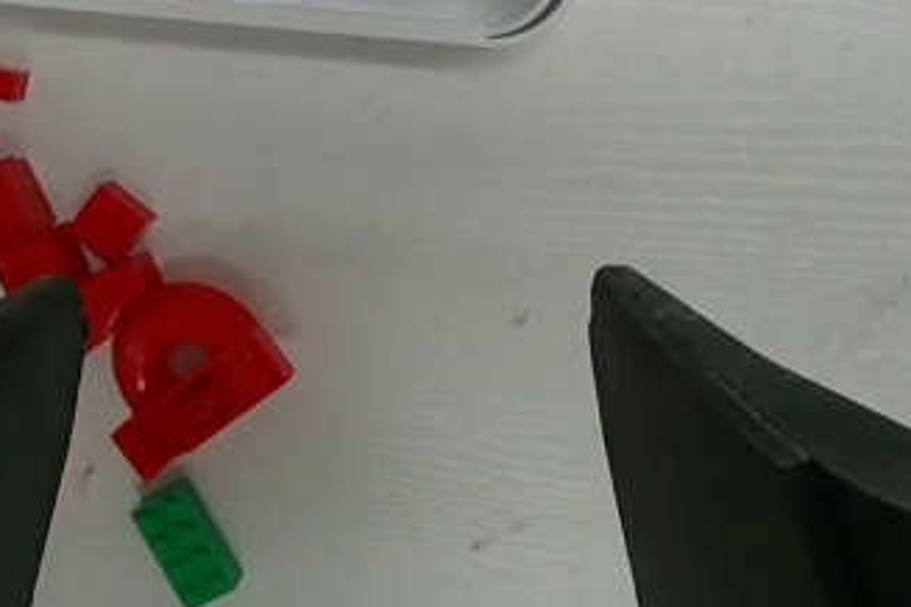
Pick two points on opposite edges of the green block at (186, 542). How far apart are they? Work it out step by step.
Real span ≈ 3.3 cm
Opposite edges: (156, 491), (219, 597)
Span in the image = √((219 - 156)² + (597 - 491)²) = 123 px
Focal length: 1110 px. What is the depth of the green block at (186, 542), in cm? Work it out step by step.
Depth = focal length × real span / span in the image = 1110 × 3.3 / 123 = 29.8 cm
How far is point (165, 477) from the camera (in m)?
0.303
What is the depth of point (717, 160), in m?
0.277
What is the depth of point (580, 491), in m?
0.291
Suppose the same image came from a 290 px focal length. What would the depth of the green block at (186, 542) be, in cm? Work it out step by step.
Depth = focal length × real span / span in the image = 290 × 3.3 / 123 = 7.8 cm
